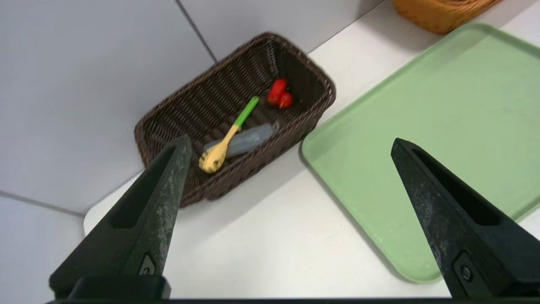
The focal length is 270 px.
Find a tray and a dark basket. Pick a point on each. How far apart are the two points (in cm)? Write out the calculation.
Tray: pixel (456, 104), depth ≈ 41.4 cm
Dark basket: pixel (197, 113), depth ≈ 49.7 cm
Gap across the image ≈ 41.9 cm
Depth gap = 49.7 - 41.4 = 8.3 cm
Straight-line distance = √(gap across the image² + depth gap²) = √(41.9² + 8.3²) = 42.7 cm
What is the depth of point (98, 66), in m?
0.377
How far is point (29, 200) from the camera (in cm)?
46.6
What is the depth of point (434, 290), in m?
0.322
